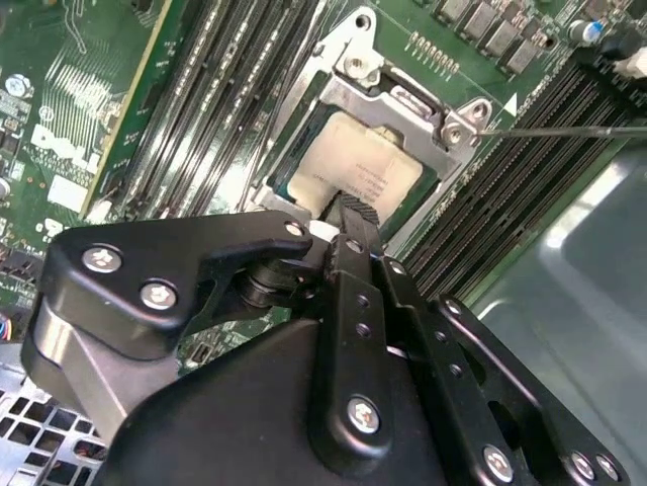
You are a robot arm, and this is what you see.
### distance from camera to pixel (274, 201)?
Roughly 0.162 meters.

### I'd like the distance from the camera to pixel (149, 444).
Roughly 0.052 meters.

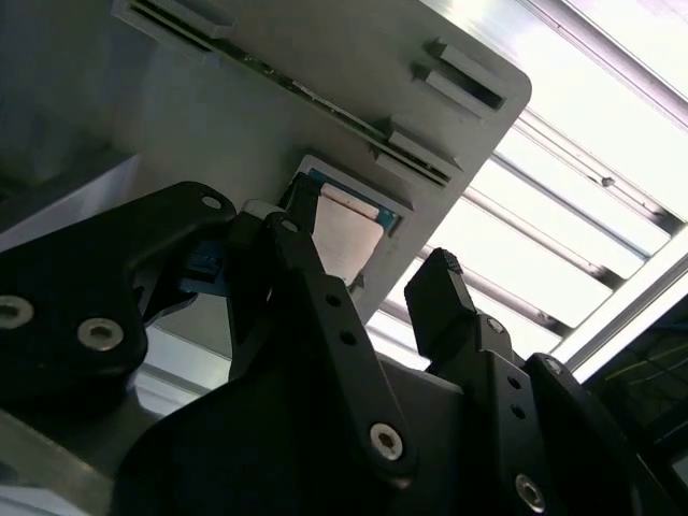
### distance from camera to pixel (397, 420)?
Roughly 0.068 meters.

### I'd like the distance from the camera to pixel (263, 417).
Roughly 0.070 meters.

